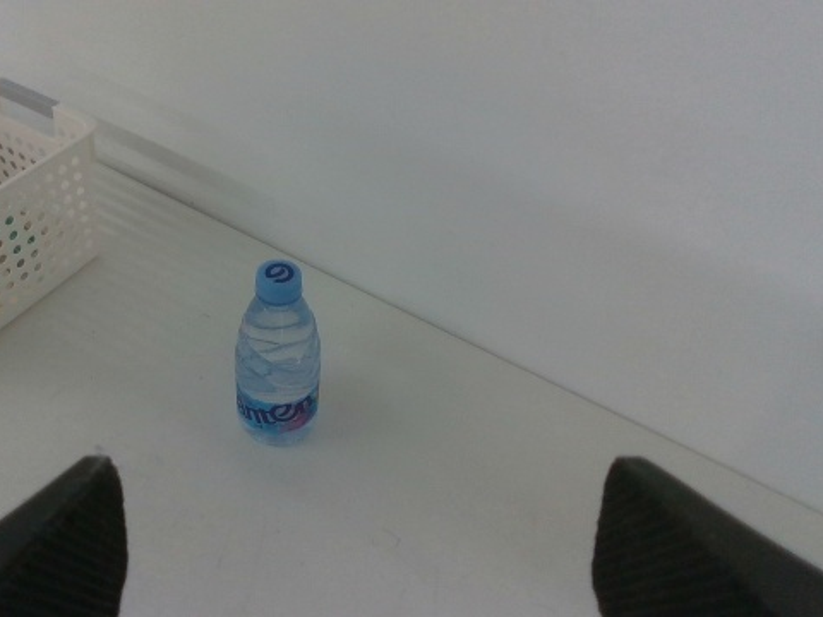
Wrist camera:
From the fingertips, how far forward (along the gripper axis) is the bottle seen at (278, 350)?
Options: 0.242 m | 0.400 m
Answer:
0.400 m
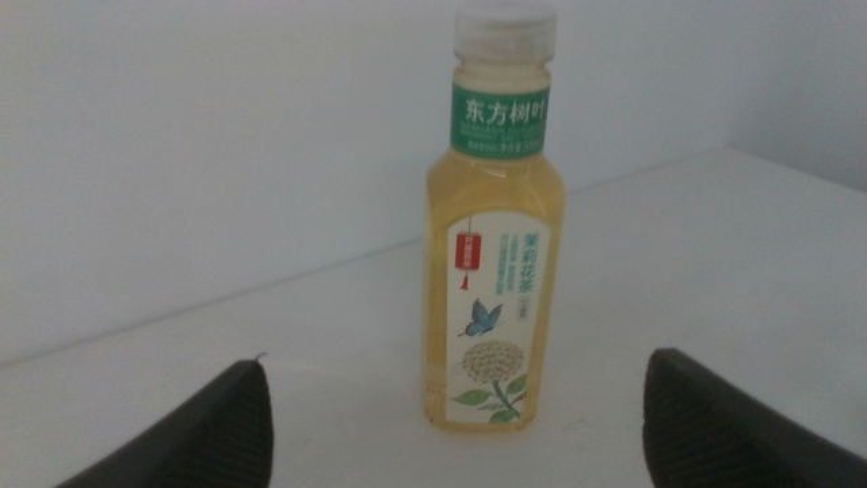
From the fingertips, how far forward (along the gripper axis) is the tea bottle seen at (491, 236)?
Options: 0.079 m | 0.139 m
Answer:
0.139 m
